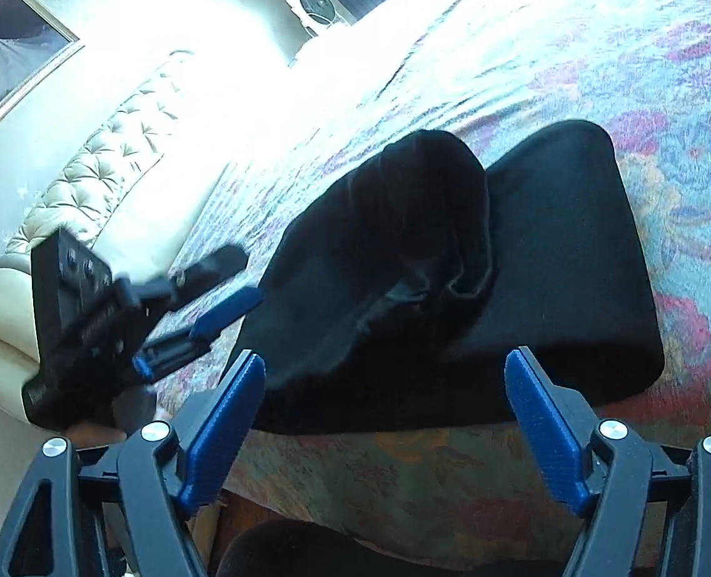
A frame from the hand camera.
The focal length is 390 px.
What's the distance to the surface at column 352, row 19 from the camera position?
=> Roughly 280.8 cm.
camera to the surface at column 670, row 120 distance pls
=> Estimated at 20.3 cm.
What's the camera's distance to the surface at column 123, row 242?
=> Depth: 116.5 cm.
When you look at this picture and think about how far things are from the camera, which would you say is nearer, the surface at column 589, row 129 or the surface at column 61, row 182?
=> The surface at column 589, row 129, I think.
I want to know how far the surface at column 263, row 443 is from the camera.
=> Around 40.2 cm.
